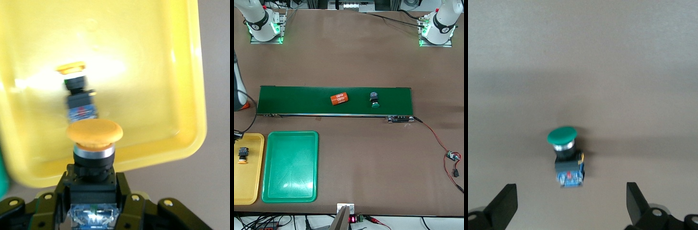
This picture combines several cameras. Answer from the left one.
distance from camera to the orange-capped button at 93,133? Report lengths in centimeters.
Around 13.2 cm.
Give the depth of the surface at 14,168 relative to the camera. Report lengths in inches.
Roughly 9.1 in.
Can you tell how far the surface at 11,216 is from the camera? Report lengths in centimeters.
Looks like 9.8 cm.
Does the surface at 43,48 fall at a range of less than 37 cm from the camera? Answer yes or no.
yes
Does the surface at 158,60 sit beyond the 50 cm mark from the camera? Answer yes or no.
no
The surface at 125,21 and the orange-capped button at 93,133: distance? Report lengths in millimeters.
I get 183 mm.
